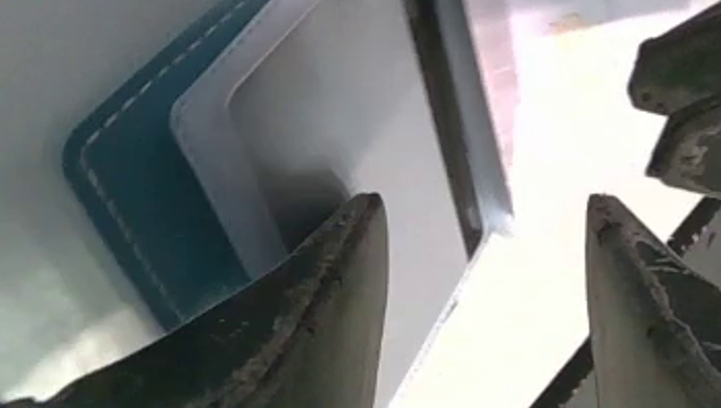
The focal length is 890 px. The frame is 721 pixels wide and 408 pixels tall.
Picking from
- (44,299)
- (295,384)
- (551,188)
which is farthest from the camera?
(551,188)

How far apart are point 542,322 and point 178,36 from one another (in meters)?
0.169

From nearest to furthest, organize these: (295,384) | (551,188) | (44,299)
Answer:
1. (295,384)
2. (44,299)
3. (551,188)

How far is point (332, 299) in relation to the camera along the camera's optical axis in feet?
0.327

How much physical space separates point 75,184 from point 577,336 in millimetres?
202

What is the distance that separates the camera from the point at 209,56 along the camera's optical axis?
131 mm

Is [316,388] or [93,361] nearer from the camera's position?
[316,388]

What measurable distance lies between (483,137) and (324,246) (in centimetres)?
7.1

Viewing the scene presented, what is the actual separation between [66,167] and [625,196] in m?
0.198

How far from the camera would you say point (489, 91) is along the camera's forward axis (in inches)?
6.77

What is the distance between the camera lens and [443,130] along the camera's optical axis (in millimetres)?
175

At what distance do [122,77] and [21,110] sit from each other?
14 mm

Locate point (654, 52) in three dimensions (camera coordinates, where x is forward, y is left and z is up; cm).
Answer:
(15.6, -5.4, 2.8)

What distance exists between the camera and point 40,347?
13.8 cm

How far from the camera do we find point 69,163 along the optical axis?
127mm

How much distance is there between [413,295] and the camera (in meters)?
0.192

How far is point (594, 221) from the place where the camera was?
4.98 inches

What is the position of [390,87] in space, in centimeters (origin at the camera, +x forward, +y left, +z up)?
(15.8, -0.6, 2.1)

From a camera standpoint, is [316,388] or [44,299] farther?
[44,299]

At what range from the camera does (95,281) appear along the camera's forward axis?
5.51 inches

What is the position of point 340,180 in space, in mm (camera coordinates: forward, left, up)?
(157, 3, 4)

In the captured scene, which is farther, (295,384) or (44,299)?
(44,299)

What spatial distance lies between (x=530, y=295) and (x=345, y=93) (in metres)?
0.124
